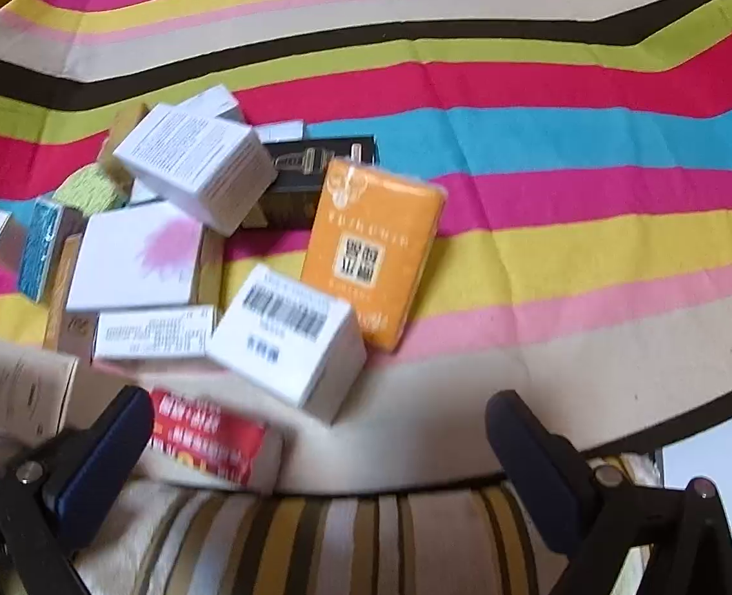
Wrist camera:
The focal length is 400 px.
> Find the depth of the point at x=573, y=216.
The depth is 8.5 in.
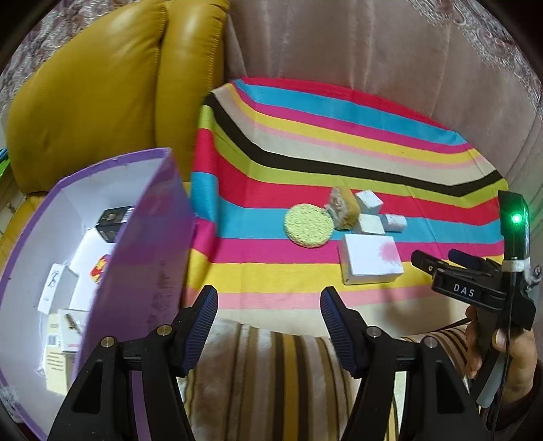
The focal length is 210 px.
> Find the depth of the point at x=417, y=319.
The depth is 9.5 in.
